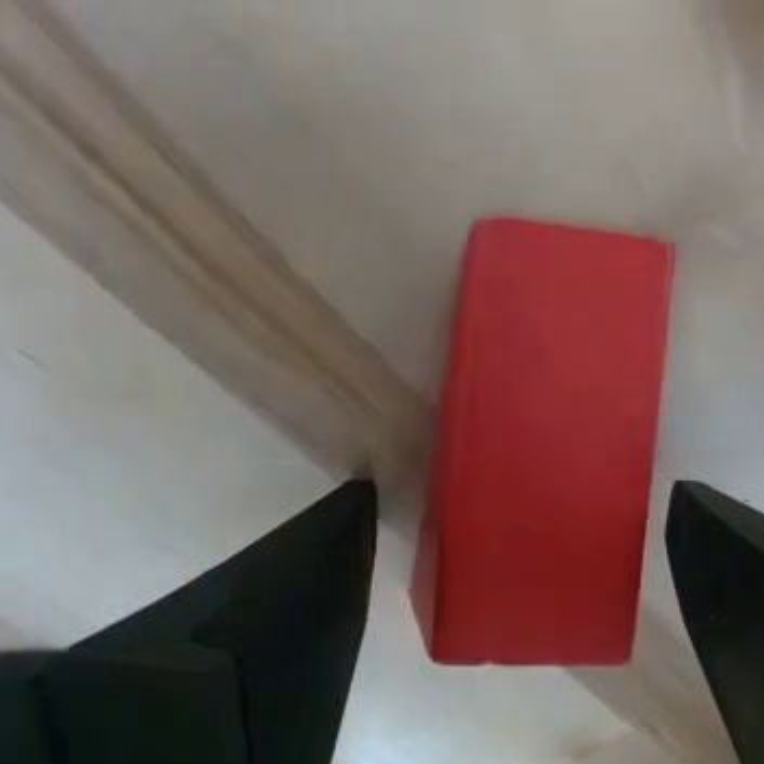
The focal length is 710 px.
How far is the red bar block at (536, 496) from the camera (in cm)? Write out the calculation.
Actual size ≈ 6.1 cm
Opposite edges: (517, 665), (567, 227)
Size in the image = √((567 − 517)² + (665 − 227)²) = 441 px
Distance = focal length × actual size / size in the image = 710 × 6.1 / 441 = 9.8 cm
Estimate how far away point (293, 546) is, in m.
0.08
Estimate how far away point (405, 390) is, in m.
0.10
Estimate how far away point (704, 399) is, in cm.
11.2
